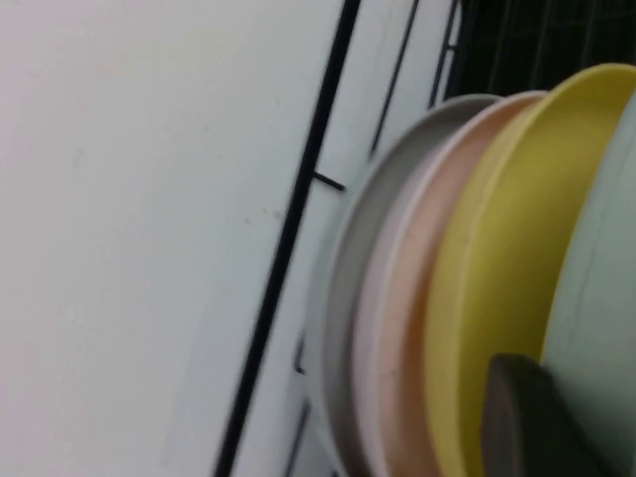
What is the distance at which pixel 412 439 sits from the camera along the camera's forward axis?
23.1 cm

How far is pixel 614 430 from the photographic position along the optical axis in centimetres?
9.5

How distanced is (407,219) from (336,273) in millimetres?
39

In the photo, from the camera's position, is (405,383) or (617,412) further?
(405,383)

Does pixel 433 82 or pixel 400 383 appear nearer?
pixel 400 383

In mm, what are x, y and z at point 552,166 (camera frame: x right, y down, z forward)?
(94, -29, 248)

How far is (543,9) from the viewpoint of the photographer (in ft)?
1.492

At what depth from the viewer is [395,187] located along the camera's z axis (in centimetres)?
25.1

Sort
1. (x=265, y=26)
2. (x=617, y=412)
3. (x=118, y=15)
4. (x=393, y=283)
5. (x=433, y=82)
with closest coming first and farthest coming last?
(x=617, y=412) → (x=393, y=283) → (x=118, y=15) → (x=265, y=26) → (x=433, y=82)

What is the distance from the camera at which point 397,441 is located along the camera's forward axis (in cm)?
23.1

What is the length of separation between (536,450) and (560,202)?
0.189 m

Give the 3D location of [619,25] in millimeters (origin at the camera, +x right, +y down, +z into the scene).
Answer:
(199, -141, 412)

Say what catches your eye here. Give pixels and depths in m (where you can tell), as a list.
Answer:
- mint plate (610,250)
- pink plate (407,331): 0.230 m
- grey plate (346,300): 0.248 m
- yellow plate (508,250)

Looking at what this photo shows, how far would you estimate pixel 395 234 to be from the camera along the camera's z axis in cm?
23.1

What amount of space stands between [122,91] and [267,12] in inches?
4.42

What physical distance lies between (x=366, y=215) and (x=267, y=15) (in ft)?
0.621

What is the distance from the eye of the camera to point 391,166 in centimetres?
25.4

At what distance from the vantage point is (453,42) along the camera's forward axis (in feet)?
1.603
